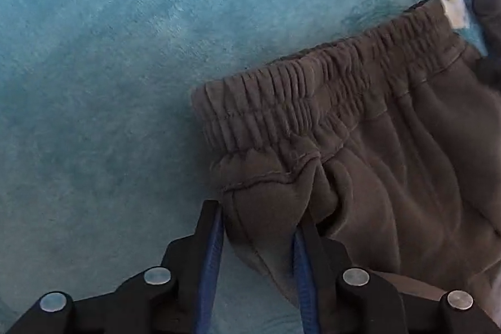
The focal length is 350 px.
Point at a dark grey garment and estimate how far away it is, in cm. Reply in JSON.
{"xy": [378, 132], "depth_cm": 17.8}
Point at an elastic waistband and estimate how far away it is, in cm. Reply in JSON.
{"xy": [249, 110], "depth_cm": 13.3}
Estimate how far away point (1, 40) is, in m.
0.107
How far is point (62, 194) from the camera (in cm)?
12.0
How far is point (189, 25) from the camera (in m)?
0.149
